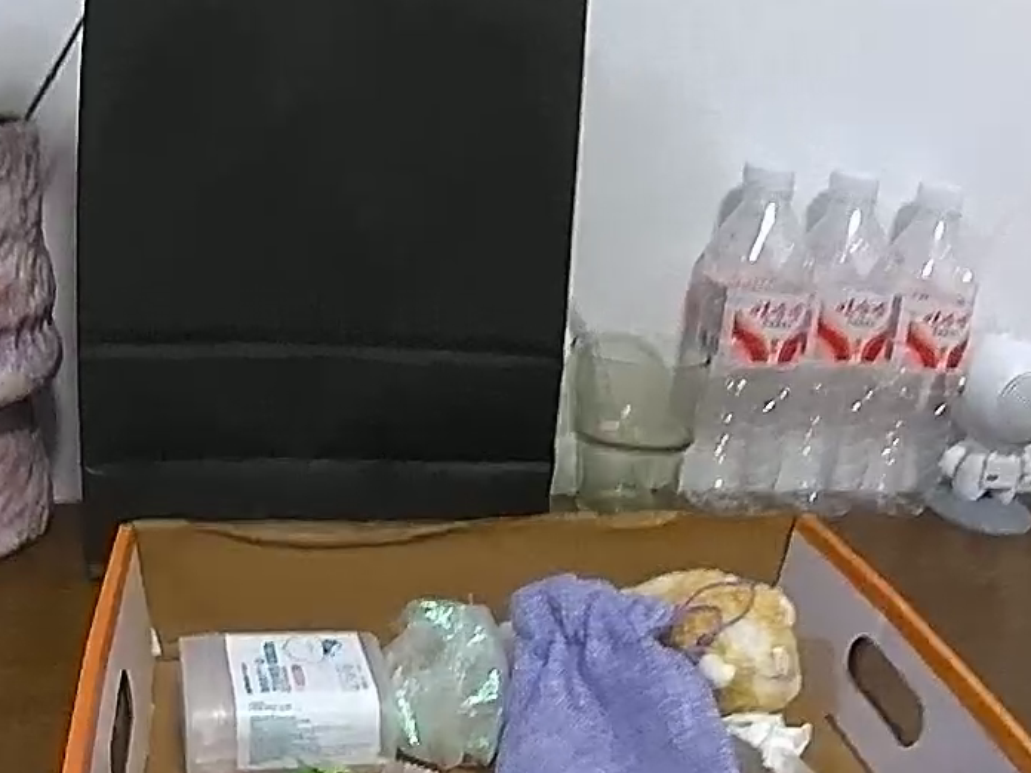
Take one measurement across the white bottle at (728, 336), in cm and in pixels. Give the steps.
Physical span ≈ 8.1 cm
Edges: (681, 332), (807, 343)
Apparent span = √((807 - 681)² + (343 - 332)²) = 126 px
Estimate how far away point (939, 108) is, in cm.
65.6
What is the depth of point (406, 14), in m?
0.507
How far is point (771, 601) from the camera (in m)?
0.437
